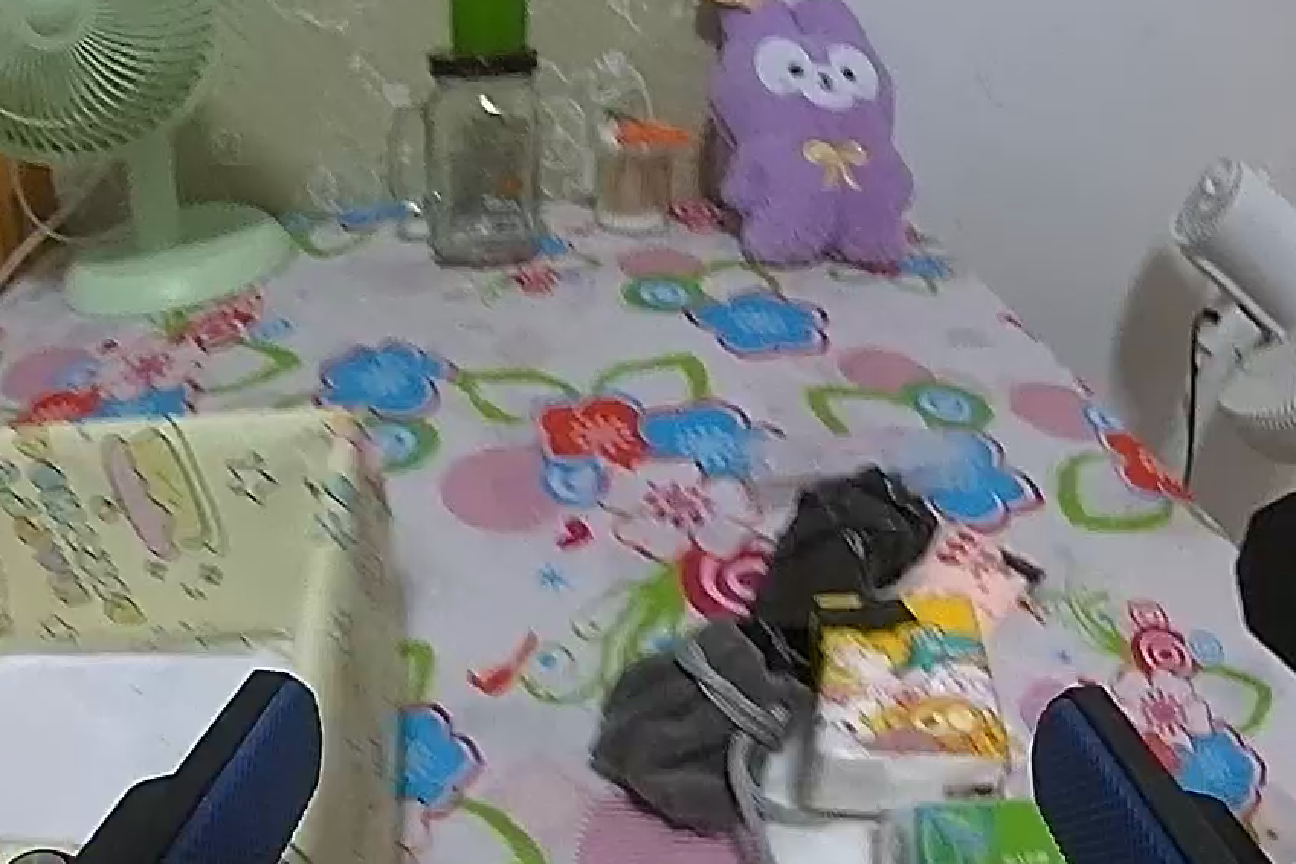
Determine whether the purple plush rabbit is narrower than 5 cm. no
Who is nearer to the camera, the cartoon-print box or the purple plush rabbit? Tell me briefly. That's the cartoon-print box.
